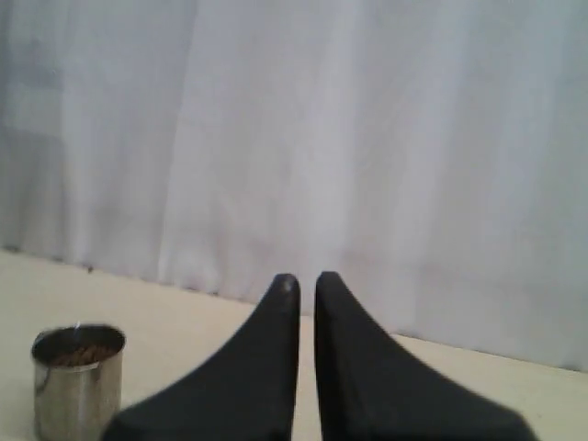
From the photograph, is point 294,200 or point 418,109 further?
point 294,200

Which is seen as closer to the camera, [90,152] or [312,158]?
[312,158]

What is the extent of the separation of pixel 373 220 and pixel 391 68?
0.726 feet

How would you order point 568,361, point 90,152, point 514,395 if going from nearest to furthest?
point 514,395 → point 568,361 → point 90,152

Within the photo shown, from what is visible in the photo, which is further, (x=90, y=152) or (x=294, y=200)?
(x=90, y=152)

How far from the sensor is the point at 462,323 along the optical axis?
0.686 meters

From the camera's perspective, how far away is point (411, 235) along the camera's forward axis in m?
0.676

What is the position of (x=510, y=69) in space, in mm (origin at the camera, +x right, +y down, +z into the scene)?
(285, -176, 600)

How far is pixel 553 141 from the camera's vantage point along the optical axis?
604mm

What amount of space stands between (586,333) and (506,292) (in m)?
0.121

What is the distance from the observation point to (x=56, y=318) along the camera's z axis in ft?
2.132

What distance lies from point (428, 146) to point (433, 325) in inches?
10.80

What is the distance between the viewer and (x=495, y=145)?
0.623m

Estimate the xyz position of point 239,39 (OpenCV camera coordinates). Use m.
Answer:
(-0.080, -0.244, 0.679)

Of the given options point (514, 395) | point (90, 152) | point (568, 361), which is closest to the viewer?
point (514, 395)

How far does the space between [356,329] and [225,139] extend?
0.651 metres

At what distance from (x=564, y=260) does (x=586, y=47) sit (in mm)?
281

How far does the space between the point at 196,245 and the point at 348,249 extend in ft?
0.846

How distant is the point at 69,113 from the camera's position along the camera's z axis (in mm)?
770

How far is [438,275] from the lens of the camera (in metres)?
0.679

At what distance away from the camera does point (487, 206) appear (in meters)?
0.641

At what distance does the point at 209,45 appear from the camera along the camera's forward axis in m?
0.692

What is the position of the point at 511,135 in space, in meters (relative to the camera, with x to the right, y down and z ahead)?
(0.294, -0.091, 0.615)
